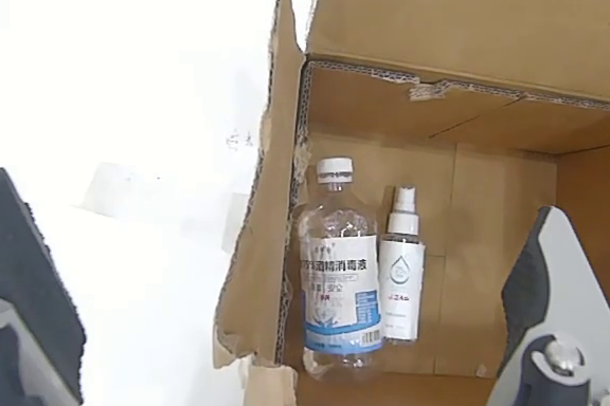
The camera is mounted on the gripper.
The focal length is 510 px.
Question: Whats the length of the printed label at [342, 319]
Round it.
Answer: Looks like 4 inches.

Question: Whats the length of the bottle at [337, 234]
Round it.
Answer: Looks like 7 inches.

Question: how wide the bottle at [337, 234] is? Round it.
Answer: Close to 2 inches.

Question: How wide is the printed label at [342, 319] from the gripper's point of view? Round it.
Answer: Roughly 2 inches.

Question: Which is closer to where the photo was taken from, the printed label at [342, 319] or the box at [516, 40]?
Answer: The box.

